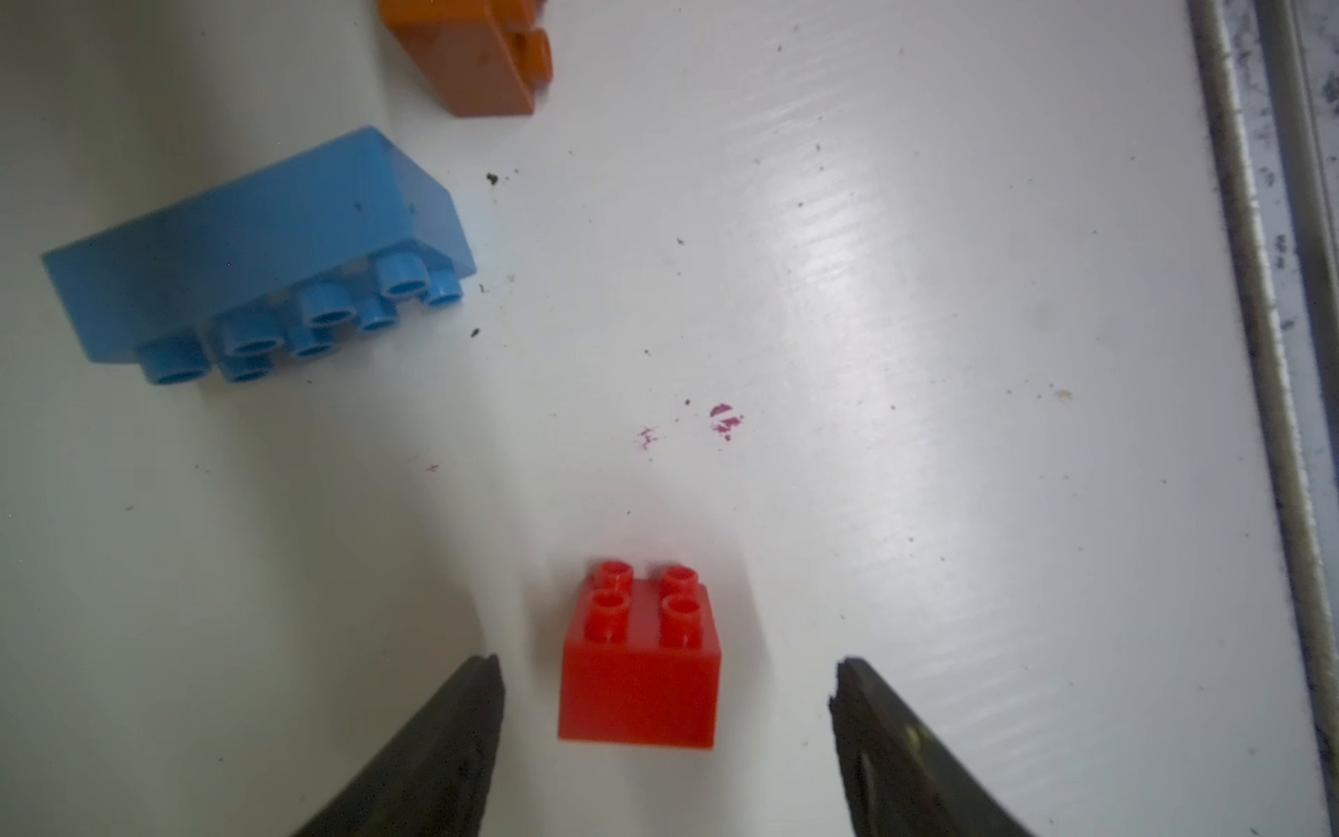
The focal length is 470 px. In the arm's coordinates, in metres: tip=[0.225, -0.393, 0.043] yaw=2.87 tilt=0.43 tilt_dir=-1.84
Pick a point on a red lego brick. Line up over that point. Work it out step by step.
Red lego brick: at (638, 667)
Going straight down, the gripper lands at: (667, 681)
Offset right in the picture: about -0.005 m
Offset up in the picture: about 0.005 m
Picture right, in the arm's axes = (cos(yaw), sin(yaw)) = (cos(2.87), sin(2.87)) = (-0.963, 0.268)
Picture up, in the arm's axes = (-sin(yaw), cos(yaw)) = (-0.268, -0.963)
Move = offset right * picture right + offset up * picture up = -0.005 * (-0.963, 0.268) + 0.005 * (-0.268, -0.963) = (0.003, -0.006) m
Target = tip + move = (0.225, -0.393) + (0.003, -0.006) = (0.228, -0.399) m
Length of the move = sqrt(0.003^2 + (-0.006)^2) = 0.007 m
Already lined up (within 0.02 m)? 0.007 < 0.02, so yes
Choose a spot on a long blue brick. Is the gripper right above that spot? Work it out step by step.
Long blue brick: at (254, 268)
Going straight down, the gripper lands at: (667, 681)
Offset right in the picture: about -0.074 m
Offset up in the picture: about 0.076 m
Picture right, in the arm's axes = (cos(yaw), sin(yaw)) = (cos(2.87), sin(2.87)) = (-0.963, 0.268)
Picture up, in the arm's axes = (-sin(yaw), cos(yaw)) = (-0.268, -0.963)
Move = offset right * picture right + offset up * picture up = -0.074 * (-0.963, 0.268) + 0.076 * (-0.268, -0.963) = (0.051, -0.093) m
Target = tip + move = (0.225, -0.393) + (0.051, -0.093) = (0.276, -0.486) m
Length of the move = sqrt(0.051^2 + (-0.093)^2) = 0.106 m
Lined up (within 0.02 m)? 0.106 >= 0.02, so no
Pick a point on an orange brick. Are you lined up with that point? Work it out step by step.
Orange brick: at (485, 56)
Going straight down, the gripper lands at: (667, 681)
Offset right in the picture: about -0.034 m
Offset up in the picture: about 0.116 m
Picture right, in the arm's axes = (cos(yaw), sin(yaw)) = (cos(2.87), sin(2.87)) = (-0.963, 0.268)
Picture up, in the arm's axes = (-sin(yaw), cos(yaw)) = (-0.268, -0.963)
Move = offset right * picture right + offset up * picture up = -0.034 * (-0.963, 0.268) + 0.116 * (-0.268, -0.963) = (0.002, -0.121) m
Target = tip + move = (0.225, -0.393) + (0.002, -0.121) = (0.227, -0.514) m
Length of the move = sqrt(0.002^2 + (-0.121)^2) = 0.121 m
Lined up (within 0.02 m)? 0.121 >= 0.02, so no
